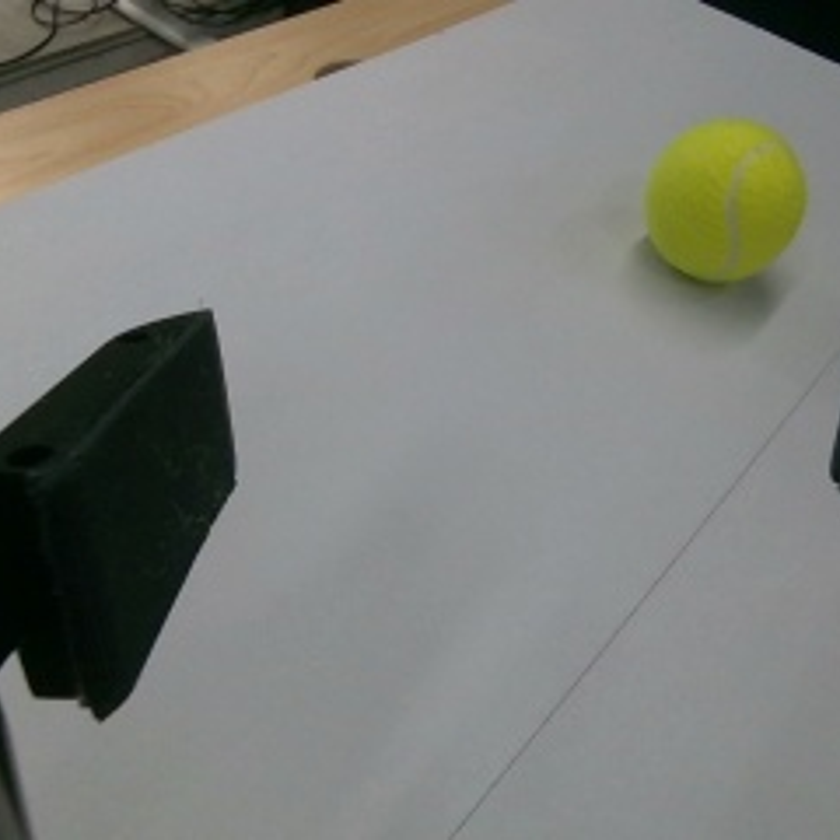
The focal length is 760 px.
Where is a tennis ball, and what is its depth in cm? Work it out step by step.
Pixel: (726, 183)
Edges: (724, 120), (724, 281)
Apparent span = 281 - 120 = 161 px
Physical span ≈ 6.4 cm
Depth = focal length · physical span / apparent span = 760 · 6.4 / 161 = 30.2 cm
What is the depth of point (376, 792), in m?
0.19
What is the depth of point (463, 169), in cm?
37.3
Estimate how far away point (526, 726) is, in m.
0.20
